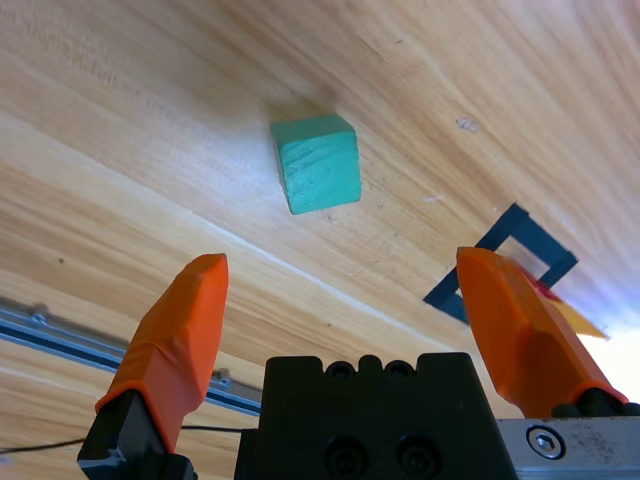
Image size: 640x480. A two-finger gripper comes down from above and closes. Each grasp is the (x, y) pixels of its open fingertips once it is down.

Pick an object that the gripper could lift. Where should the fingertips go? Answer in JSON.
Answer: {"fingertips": [[258, 167], [362, 146]]}

